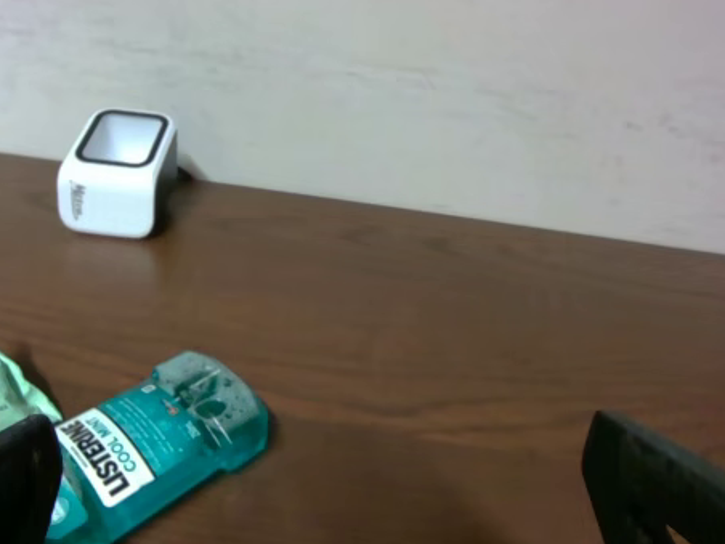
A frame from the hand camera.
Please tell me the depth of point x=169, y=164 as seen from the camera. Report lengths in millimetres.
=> 493
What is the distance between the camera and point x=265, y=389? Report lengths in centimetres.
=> 33.5
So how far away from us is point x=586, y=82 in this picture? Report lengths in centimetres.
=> 55.3
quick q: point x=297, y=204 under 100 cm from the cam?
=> yes
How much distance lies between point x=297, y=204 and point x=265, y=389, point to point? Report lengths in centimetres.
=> 29.6
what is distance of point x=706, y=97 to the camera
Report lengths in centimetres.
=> 56.3
